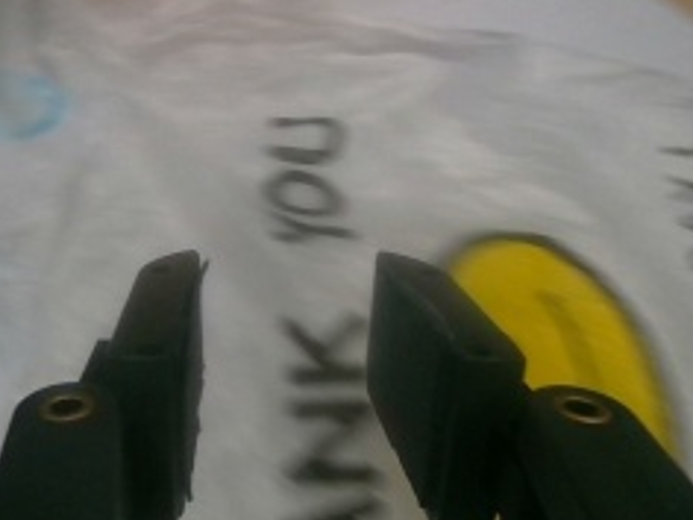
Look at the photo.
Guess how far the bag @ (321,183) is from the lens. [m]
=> Roughly 0.272 meters from the viewpoint.
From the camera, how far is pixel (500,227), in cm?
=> Its depth is about 27.9 centimeters.
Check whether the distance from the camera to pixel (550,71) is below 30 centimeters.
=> no
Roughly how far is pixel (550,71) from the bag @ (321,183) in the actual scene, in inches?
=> Best guess: 6.4 inches.
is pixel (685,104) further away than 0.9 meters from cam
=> no
